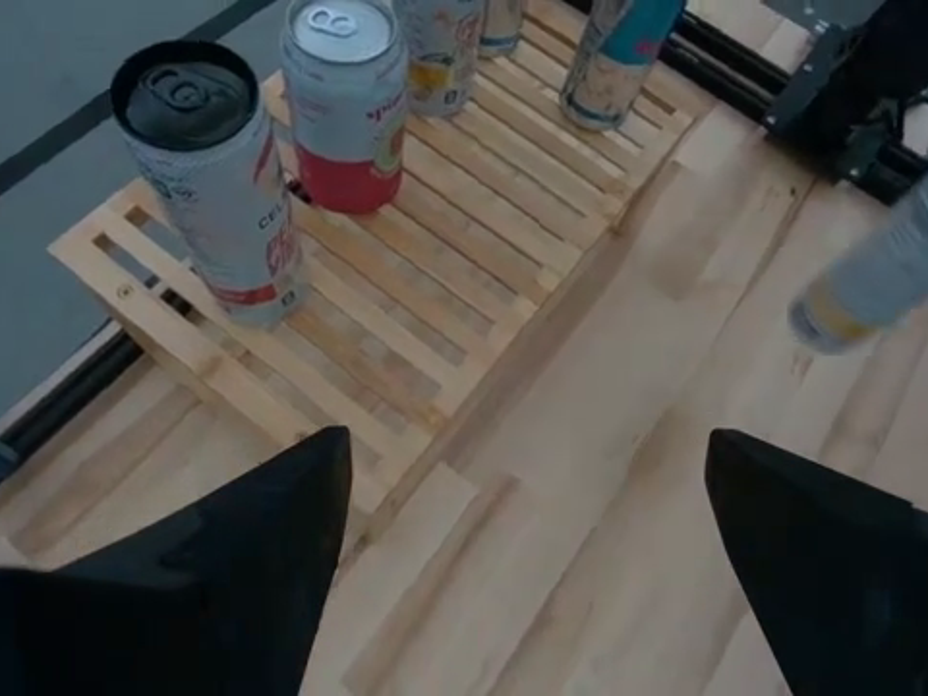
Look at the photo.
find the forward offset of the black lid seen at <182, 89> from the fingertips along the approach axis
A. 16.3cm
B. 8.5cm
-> A. 16.3cm
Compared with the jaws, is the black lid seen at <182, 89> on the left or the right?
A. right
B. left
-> B. left
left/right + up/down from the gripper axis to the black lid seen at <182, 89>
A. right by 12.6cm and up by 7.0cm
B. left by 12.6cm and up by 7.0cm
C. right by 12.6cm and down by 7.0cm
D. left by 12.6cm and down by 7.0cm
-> B. left by 12.6cm and up by 7.0cm
